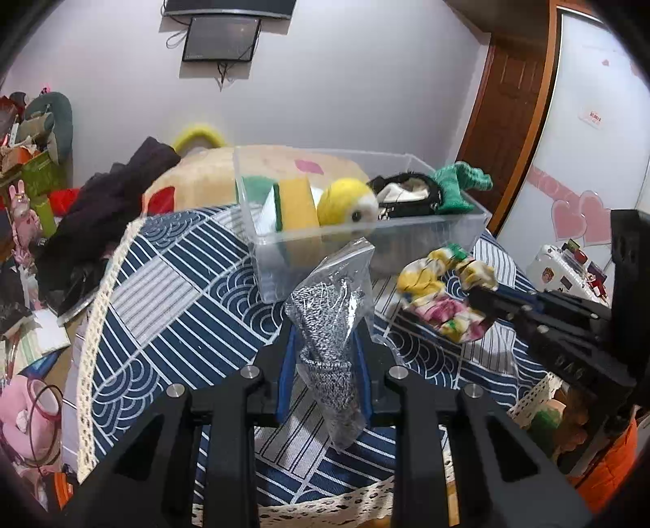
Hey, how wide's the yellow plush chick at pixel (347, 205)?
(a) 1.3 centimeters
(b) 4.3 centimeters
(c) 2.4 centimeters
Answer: b
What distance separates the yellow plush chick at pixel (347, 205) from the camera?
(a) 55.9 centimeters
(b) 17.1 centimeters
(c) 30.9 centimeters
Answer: b
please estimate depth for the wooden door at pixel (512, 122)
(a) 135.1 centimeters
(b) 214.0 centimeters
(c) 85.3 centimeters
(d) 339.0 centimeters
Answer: a
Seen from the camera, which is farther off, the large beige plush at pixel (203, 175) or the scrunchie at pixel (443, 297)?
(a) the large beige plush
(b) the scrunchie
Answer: a
